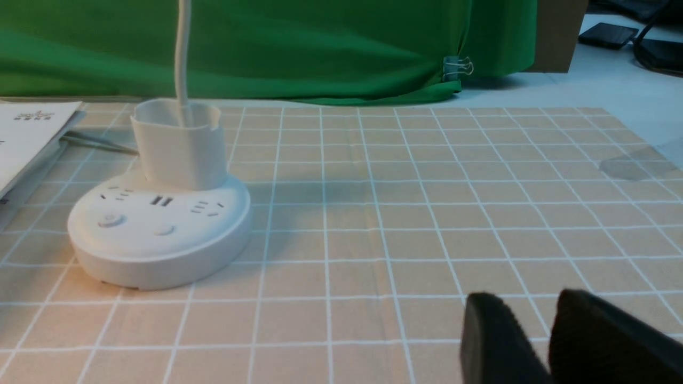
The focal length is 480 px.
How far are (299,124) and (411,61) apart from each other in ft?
0.58

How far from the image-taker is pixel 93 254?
33.0 centimetres

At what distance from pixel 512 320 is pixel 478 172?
41.0 centimetres

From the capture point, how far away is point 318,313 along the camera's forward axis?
0.33m

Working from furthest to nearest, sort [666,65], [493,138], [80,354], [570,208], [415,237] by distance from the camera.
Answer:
[666,65]
[493,138]
[570,208]
[415,237]
[80,354]

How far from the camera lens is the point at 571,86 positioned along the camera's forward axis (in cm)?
71.8

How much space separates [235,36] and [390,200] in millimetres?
311

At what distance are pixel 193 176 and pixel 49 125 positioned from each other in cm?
18.4

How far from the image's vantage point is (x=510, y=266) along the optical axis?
1.234 feet

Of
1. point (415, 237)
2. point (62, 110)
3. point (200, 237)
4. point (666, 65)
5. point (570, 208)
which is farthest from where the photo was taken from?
point (666, 65)

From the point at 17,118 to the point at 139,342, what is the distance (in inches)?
12.02

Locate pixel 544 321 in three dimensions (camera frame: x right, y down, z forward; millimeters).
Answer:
(138, 85, 330)

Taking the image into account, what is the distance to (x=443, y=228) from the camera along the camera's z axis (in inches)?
16.29

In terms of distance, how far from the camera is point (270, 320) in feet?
1.06

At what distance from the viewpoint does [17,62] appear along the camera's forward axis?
1.954ft

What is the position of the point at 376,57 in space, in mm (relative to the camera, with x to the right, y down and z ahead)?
(46, -179, 624)

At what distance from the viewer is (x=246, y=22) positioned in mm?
595

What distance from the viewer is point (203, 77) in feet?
2.05

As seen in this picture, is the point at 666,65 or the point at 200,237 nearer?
the point at 200,237

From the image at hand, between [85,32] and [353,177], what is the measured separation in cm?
39.2

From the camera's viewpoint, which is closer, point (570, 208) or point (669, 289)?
point (669, 289)

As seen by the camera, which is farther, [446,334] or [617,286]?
[617,286]

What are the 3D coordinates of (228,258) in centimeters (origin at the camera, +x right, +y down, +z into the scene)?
(-8.4, 4.7, 36.2)
